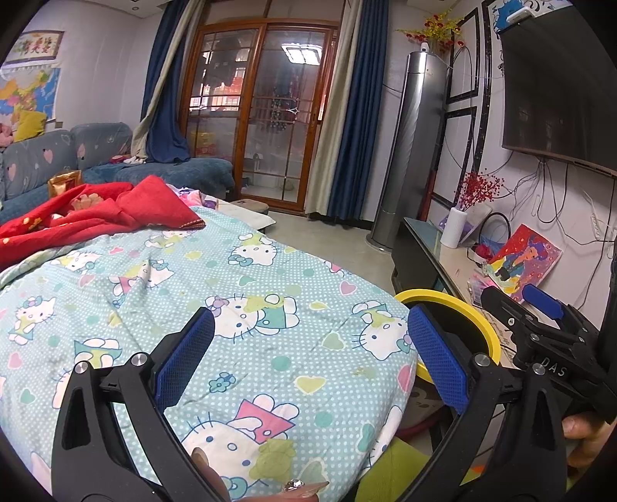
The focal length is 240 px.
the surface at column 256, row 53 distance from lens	186 centimetres
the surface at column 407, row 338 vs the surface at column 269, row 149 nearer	The surface at column 407, row 338
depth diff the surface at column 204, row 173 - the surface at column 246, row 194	-84 centimetres
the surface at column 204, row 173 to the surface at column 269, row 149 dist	88 centimetres
